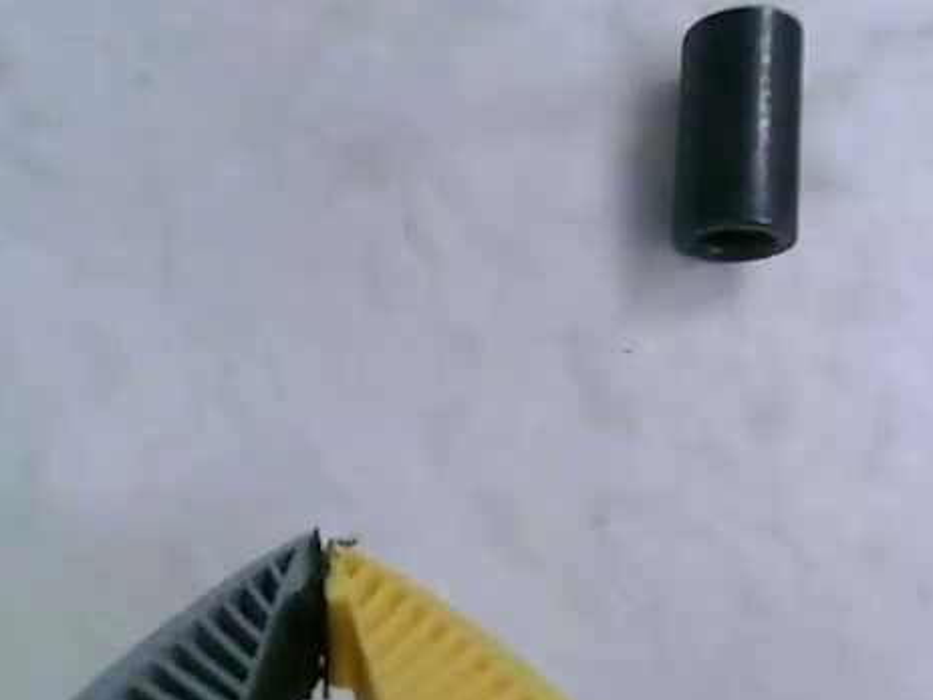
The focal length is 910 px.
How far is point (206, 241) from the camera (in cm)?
15.0
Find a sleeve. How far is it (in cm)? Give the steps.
Position in the image: (738, 132)
Edge pixels: (734, 261), (741, 7)
Apparent span = √((741 − 734)² + (261 − 7)²) = 254 px
Actual span ≈ 3.7 cm
Depth = focal length × actual span ÷ apparent span = 910 × 3.7 ÷ 254 = 13.3 cm
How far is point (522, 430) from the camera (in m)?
0.14
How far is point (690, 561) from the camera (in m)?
0.14
